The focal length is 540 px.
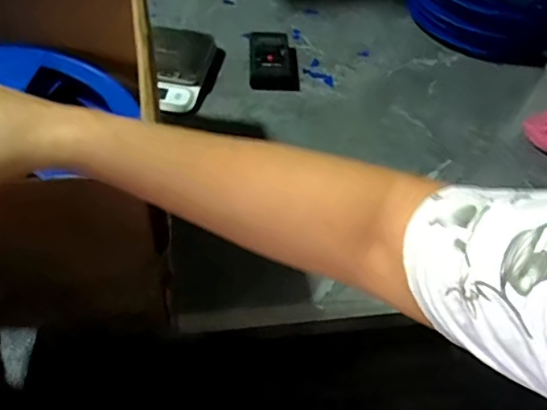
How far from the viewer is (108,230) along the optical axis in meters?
0.480

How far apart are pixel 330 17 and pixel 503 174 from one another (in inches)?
18.81

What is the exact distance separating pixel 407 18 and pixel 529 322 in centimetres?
100.0

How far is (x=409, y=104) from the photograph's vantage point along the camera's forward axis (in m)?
0.937

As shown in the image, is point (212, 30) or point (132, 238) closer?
point (132, 238)

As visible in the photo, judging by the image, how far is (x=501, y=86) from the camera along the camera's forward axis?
100.3 cm

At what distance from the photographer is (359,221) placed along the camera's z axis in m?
0.329

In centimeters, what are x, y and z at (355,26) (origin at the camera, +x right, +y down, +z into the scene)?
(16.1, -34.9, 106.1)

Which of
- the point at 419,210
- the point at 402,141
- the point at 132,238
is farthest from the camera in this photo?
the point at 402,141

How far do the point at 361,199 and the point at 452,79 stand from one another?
0.766 metres

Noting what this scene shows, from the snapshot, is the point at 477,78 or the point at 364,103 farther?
the point at 477,78

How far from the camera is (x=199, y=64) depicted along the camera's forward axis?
92.1cm

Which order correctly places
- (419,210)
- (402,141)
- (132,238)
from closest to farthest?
(419,210) → (132,238) → (402,141)

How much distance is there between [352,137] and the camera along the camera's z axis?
87.8 cm

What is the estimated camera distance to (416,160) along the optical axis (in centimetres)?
85.4

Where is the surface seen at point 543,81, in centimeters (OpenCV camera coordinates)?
(50.5, -23.1, 101.4)

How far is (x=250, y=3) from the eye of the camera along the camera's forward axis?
3.606ft

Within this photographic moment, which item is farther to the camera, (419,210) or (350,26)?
(350,26)

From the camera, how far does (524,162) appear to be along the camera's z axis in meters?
0.868

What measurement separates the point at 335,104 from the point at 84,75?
16.26 inches

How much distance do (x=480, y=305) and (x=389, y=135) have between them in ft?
2.121

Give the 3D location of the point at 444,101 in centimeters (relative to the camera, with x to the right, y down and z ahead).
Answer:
(30.3, -18.3, 96.1)

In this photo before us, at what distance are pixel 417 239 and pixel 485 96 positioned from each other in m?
0.784
